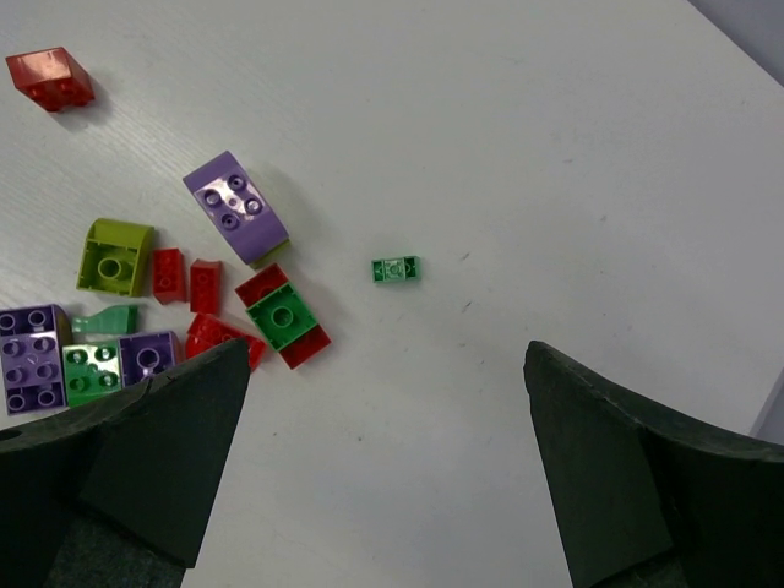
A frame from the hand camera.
Input: Is the purple brick seen at 222,186 to be moved right or left in the image to line up with the gripper, which stays still?
Output: right
Input: Tell me whether the small green brick seen at 282,315 needs to go down or up in the image to reach the purple brick seen at 222,186.
Output: up
Input: I need the small green brick seen at 282,315 lined up with the gripper without moving the gripper. Should I move it left or right, as it appears in the image?
Output: right
Input: Would a 14 centimetres advance of the gripper leave its fingertips short of the spot where they're even with the small green brick seen at 282,315?
Output: No
